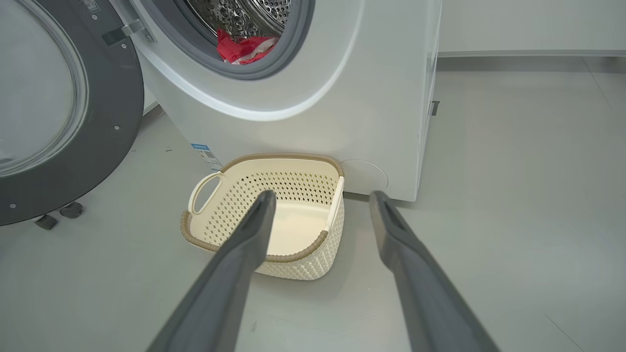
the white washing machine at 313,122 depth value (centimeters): 39.8
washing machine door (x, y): 63,122
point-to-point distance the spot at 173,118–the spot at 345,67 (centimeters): 42.6
